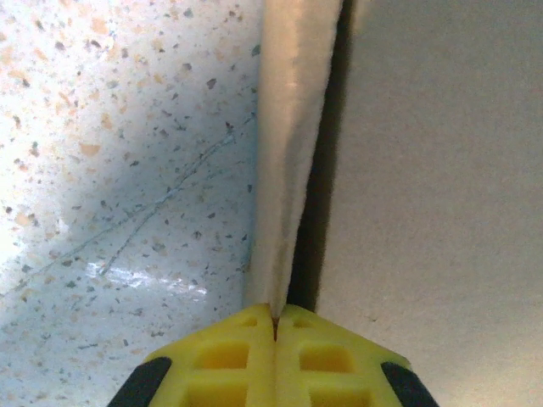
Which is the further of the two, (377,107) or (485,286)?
(485,286)

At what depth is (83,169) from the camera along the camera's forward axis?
10.1cm

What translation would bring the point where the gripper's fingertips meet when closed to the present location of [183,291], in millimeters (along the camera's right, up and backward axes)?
(-35, 0, -34)

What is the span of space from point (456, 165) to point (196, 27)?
122 millimetres

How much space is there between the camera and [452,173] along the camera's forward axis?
148 mm

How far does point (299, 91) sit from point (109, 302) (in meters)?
0.101

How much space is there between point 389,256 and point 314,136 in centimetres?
6.9

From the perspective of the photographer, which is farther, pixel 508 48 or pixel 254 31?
pixel 508 48

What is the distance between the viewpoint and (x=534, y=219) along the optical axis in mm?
165

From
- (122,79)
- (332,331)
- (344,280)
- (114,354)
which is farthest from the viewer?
(344,280)

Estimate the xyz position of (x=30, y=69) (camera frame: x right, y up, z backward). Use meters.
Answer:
(-0.066, 0.036, -0.089)

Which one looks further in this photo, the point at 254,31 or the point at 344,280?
the point at 344,280

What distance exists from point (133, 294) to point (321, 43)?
0.111 m

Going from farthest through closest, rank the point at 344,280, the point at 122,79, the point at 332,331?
the point at 344,280, the point at 122,79, the point at 332,331

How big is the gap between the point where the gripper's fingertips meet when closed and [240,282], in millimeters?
45

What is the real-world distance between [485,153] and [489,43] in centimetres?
4.6

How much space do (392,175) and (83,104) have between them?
11.8 centimetres

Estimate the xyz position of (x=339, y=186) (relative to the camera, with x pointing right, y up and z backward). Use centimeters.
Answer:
(2.8, 0.7, -13.7)

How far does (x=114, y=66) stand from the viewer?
96 mm

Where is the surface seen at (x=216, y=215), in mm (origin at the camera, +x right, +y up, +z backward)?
(-20, -5, -122)

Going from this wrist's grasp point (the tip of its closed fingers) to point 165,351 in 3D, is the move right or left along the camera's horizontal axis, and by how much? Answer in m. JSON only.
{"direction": "left", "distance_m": 0.022}

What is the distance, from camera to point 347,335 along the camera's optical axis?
7.2cm

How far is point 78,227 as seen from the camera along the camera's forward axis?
0.349ft

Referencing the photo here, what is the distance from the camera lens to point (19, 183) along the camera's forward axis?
0.317 ft

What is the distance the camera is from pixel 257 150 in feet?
0.391

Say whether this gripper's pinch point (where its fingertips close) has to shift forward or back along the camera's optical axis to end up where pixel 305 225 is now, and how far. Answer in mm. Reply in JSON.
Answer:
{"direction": "forward", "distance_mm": 45}

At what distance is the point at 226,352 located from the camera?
0.233ft
